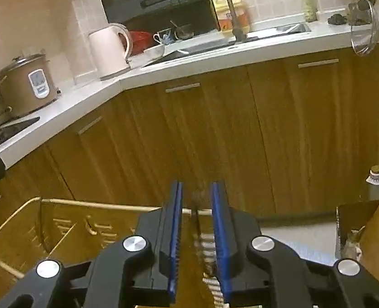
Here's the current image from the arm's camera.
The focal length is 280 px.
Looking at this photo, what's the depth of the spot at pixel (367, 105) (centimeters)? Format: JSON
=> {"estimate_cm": 83.0}
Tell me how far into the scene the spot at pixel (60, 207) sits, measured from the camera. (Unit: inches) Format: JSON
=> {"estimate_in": 8.2}
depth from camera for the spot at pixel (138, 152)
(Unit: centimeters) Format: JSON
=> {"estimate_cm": 120.7}
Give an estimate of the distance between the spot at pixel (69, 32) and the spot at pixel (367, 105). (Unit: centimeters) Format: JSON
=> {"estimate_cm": 157.1}
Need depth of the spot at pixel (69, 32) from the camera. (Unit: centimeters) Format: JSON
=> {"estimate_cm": 142.4}
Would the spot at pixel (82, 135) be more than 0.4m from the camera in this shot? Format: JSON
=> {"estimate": true}
